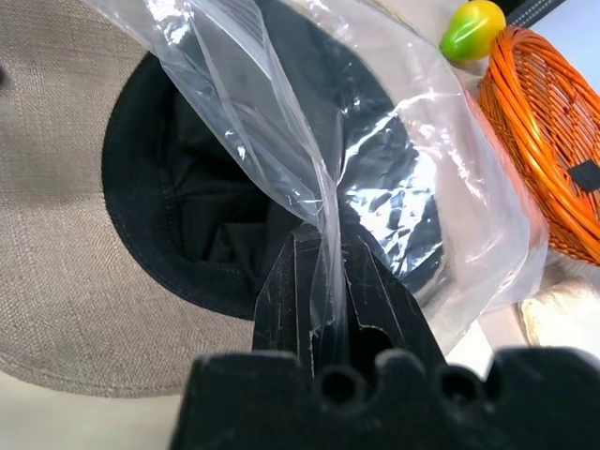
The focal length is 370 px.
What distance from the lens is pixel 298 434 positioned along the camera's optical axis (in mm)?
47

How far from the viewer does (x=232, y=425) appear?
0.048 meters

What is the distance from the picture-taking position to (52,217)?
14.8 cm

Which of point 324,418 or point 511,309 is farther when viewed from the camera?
point 511,309

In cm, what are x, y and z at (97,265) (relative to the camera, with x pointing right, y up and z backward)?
(-8.0, -1.7, -14.8)

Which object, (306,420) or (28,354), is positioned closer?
(306,420)

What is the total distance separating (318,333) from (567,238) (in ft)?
1.047

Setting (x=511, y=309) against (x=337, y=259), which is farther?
(x=511, y=309)

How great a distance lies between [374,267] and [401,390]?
0.028 m

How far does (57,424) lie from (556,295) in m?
0.354

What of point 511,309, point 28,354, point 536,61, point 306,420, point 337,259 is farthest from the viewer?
point 536,61

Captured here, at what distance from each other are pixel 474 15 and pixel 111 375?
43.5 centimetres

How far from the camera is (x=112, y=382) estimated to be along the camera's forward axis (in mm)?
137

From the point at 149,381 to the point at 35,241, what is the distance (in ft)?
0.229

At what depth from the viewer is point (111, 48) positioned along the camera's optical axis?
0.187 metres

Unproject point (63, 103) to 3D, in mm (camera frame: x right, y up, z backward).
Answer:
(-106, 55, -167)

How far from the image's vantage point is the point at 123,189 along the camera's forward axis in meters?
0.165

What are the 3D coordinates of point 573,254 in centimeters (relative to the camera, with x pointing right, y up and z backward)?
(24.4, -2.8, -32.1)

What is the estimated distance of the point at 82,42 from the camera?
0.595 ft

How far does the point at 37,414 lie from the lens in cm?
12.4

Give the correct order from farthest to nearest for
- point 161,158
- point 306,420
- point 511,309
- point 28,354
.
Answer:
point 511,309, point 161,158, point 28,354, point 306,420

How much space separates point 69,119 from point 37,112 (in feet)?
0.040

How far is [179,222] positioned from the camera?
17.6cm
